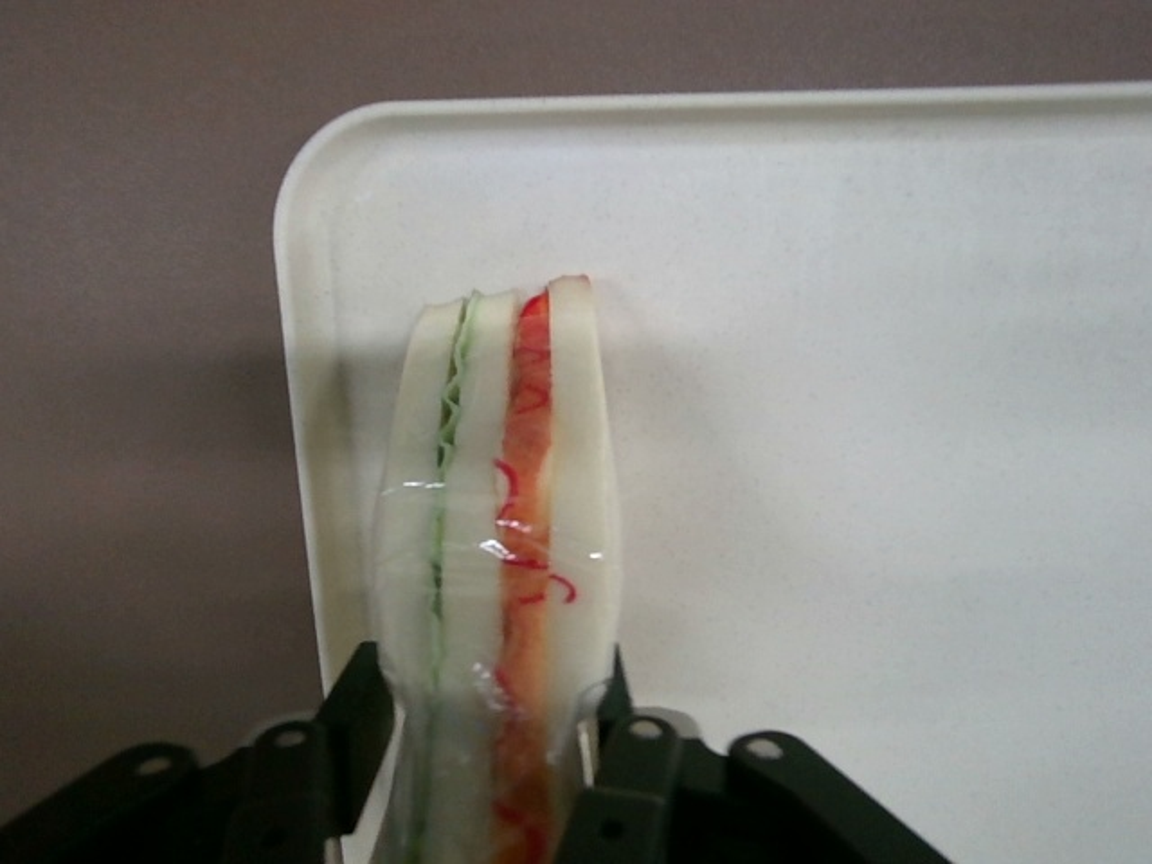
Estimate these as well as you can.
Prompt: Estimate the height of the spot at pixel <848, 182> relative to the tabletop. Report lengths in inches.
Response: 0.0

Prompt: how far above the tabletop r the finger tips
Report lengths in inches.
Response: 1.9

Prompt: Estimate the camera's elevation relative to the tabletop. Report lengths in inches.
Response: 7.8

